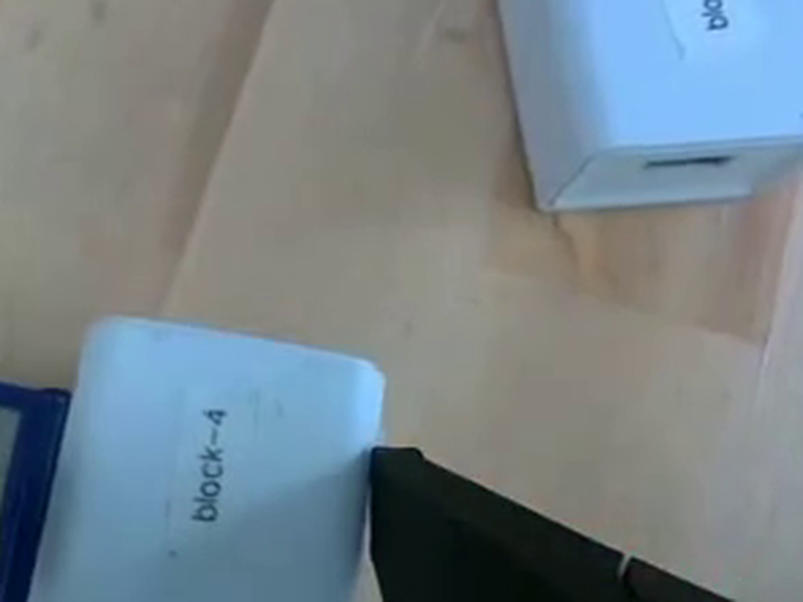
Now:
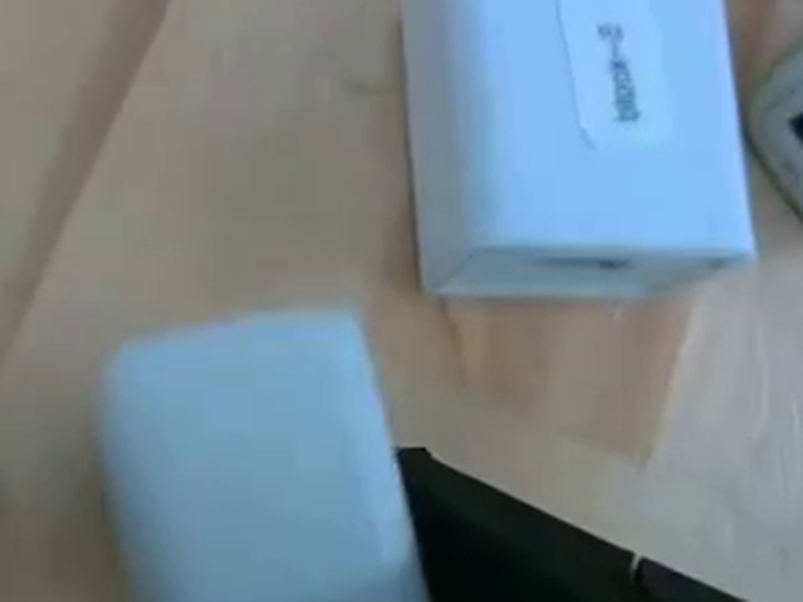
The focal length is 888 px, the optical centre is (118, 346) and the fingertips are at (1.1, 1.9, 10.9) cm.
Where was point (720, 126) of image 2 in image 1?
out of view
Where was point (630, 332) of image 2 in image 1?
[738, 226]
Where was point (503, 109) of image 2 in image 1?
[600, 31]
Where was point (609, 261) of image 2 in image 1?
[713, 158]
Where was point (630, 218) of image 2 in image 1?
[730, 113]
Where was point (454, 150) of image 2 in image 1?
[558, 74]
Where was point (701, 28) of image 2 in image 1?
out of view
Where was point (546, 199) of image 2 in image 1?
[648, 105]
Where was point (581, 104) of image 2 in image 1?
[673, 18]
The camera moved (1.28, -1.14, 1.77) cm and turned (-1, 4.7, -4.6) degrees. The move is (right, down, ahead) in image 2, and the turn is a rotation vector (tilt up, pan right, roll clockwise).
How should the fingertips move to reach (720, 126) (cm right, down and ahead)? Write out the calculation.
Match in image 1: out of view, so can't triangulate
Depth ≈ 10.6 cm
Right of the camera = (x − centre x) × depth / focal length = (720 − 118) × 10.6 / 888 = 7.2 cm
Down from the camera = (y − centre y) × depth / focal length = (126 − 346) × 10.6 / 888 = -2.6 cm
Offset = (right, down, depth) − fingertips = (7.2, -2.6, 10.6) − (1.1, 1.9, 10.9) = (6.1, -4.5, -0.3) cm
Between the fingers? no
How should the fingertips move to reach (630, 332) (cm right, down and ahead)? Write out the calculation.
Match in image 1: (738, 226)
Lens distortion: small
Without the rotation = (738, 226) rotated by (1, -4.7, 4.6) degrees = (644, 262)
Shift in y = 262 − 332 = -70 px
Pixels from centre = 262 − 346 = -84 px
Depth = (focal length × move down − pixels from centre × move ahead) / shift = (888 × (-1.14) − (-84) × 1.77) / (-70) = (-1012.32 − (-148.68)) / (-70) = -863.64 / (-70) = 12.3 cm
Right of the camera = (x − centre x) × depth / focal length = (630 − 118) × 12.3 / 888 = 7.1 cm
Down from the camera = (y − centre y) × depth / focal length = (332 − 346) × 12.3 / 888 = -0.2 cm
Offset = (right, down, depth) − fingertips = (7.1, -0.2, 12.3) − (1.1, 1.9, 10.9) = (6.0, -2.1, 1.4) cm
Between the fingers? no
